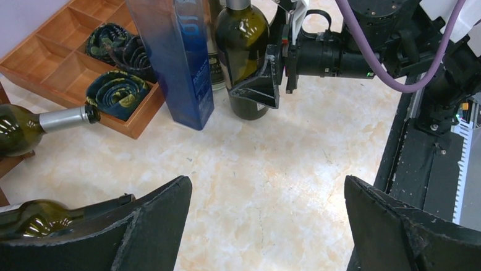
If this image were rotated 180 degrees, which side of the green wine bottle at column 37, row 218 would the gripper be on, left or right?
Left.
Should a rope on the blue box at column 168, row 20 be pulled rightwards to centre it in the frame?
Yes.
